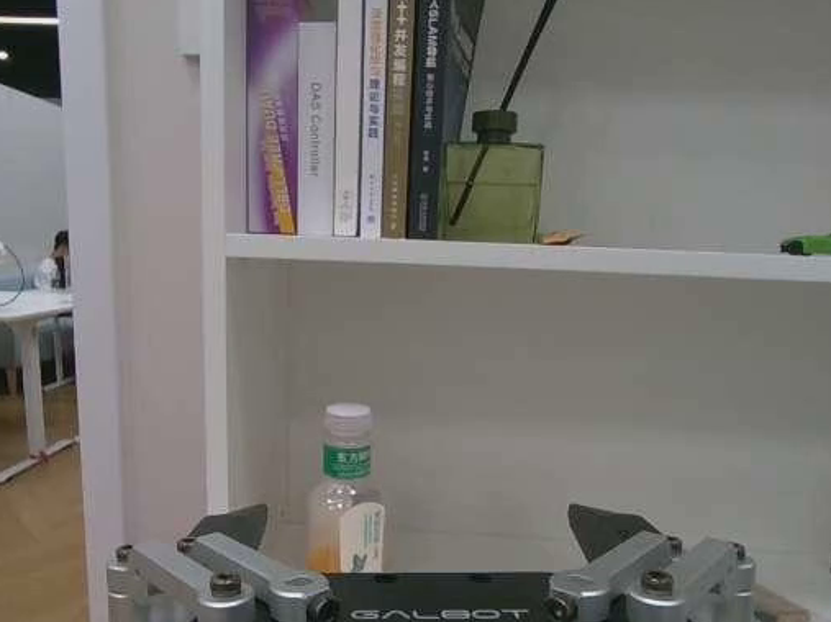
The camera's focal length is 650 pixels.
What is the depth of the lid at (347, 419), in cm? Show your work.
Actual span ≈ 3.8 cm
Endpoints: (325, 419), (371, 419)
Span in the image = 371 - 325 = 46 px
Depth = focal length × actual span / span in the image = 650 × 3.8 / 46 = 53.7 cm
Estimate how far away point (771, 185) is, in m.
0.685
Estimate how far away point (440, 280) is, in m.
0.728
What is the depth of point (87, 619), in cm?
185.4
